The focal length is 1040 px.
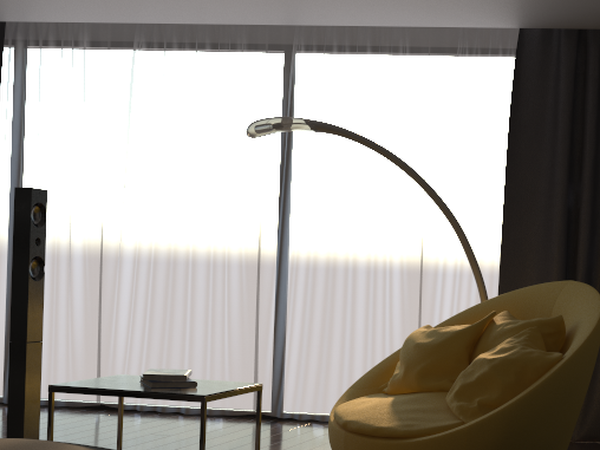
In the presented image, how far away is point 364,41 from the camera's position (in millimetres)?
6947

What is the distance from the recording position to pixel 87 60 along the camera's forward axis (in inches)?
296

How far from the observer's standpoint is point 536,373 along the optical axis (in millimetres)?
4085

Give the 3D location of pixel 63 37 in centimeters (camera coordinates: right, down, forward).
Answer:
(-155, -125, 758)

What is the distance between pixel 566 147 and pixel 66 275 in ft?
11.6

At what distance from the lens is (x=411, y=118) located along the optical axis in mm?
6864

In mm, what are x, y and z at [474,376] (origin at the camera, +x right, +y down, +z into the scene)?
(714, 629, 4274)

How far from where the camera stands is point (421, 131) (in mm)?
6807

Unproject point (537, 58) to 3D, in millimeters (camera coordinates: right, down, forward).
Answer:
(1439, -1026, 6279)

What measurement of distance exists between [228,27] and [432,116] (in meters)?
1.51

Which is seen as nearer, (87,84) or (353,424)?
(353,424)

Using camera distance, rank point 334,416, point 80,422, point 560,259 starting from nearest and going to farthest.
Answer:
1. point 334,416
2. point 560,259
3. point 80,422

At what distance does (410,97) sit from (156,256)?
2.00 meters

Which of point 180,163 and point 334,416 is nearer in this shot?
point 334,416

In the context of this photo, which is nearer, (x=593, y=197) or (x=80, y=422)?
(x=593, y=197)

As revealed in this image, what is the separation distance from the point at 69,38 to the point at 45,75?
0.29 meters

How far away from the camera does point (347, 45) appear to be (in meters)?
7.01

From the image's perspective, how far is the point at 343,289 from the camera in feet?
22.8

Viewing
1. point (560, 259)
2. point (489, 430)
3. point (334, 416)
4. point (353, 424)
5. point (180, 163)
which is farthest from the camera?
point (180, 163)

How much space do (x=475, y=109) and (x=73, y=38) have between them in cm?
276

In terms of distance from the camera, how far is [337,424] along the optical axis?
4.67 meters

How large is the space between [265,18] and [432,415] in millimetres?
3076

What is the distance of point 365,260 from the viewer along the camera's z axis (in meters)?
6.91
